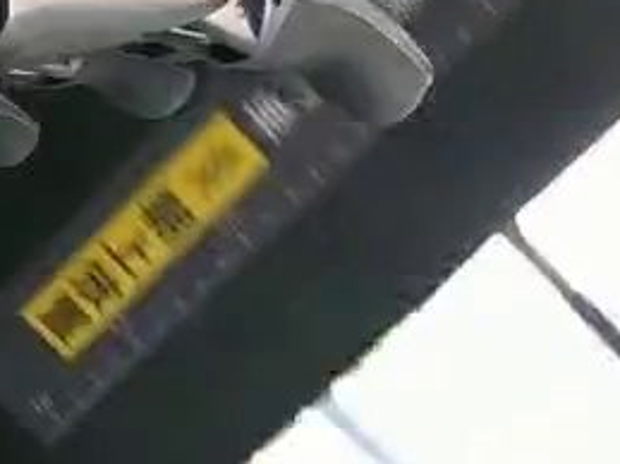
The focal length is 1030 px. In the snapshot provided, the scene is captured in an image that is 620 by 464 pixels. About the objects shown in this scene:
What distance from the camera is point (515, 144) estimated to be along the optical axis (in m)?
0.315

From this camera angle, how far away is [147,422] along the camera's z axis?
330mm

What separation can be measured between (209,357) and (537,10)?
14.0cm

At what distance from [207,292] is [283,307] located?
2.4cm

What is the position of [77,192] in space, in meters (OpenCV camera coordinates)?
(-0.073, -0.012, 0.320)

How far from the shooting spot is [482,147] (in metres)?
0.316

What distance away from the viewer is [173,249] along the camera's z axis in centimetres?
32.2

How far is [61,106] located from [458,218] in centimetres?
12.6

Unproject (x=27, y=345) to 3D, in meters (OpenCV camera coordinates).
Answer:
(-0.093, 0.037, 0.327)

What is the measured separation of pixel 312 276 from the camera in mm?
323

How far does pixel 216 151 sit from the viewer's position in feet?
1.041

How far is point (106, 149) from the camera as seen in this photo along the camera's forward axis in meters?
0.318

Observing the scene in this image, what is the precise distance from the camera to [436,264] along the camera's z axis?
32.1cm

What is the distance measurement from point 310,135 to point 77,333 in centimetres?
9.7

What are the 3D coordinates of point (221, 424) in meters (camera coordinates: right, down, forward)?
(-0.029, 0.063, 0.330)

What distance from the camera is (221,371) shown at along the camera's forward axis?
32.8 centimetres
